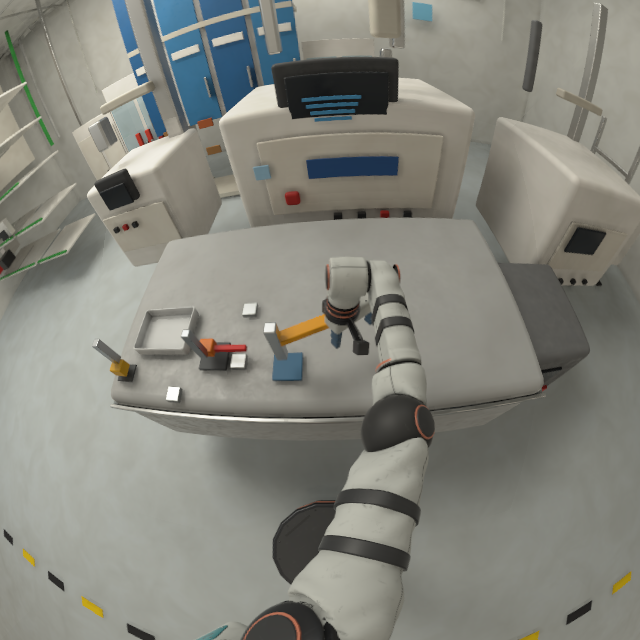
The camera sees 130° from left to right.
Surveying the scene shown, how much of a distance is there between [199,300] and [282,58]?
229.7cm

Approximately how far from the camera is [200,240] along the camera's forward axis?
1252mm

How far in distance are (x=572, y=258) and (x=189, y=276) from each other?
2026 millimetres

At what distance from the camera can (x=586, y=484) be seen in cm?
101.4

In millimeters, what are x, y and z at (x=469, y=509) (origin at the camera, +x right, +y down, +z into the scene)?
(821, 1041, 1145)

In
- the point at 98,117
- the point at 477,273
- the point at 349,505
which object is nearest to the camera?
the point at 349,505

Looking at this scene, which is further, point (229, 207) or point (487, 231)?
point (229, 207)

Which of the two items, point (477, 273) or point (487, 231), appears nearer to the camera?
point (477, 273)

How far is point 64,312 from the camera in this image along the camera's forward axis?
230.8 cm

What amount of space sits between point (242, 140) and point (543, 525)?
269.8cm

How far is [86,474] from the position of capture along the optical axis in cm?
135.4

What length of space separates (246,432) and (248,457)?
0.506 meters

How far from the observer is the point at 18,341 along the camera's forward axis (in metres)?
2.178

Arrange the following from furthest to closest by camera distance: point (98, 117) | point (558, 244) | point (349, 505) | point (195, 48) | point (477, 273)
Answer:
1. point (98, 117)
2. point (195, 48)
3. point (558, 244)
4. point (477, 273)
5. point (349, 505)

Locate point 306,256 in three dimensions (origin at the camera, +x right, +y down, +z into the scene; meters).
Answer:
(-0.054, -0.254, 1.104)

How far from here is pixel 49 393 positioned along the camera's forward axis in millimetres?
1744

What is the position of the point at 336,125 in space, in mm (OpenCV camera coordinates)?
(76, -892, 1075)

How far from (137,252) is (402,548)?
2.208 m

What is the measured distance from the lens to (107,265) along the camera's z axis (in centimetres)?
262.9

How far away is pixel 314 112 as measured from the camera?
101.7 centimetres

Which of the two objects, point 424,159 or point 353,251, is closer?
point 353,251

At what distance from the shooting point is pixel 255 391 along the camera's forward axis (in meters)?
0.810

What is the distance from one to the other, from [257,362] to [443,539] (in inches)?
53.65
